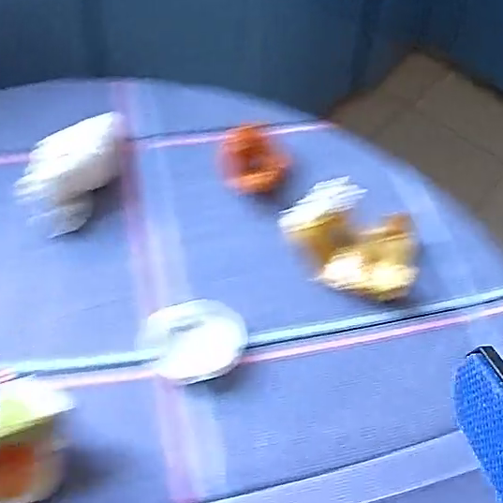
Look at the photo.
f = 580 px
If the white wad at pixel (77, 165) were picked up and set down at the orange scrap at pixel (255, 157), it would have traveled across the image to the right.
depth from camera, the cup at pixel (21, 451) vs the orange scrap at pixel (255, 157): closer
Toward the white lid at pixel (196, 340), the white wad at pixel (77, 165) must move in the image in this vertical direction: down.
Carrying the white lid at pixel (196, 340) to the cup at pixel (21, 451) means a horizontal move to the left in the frame.
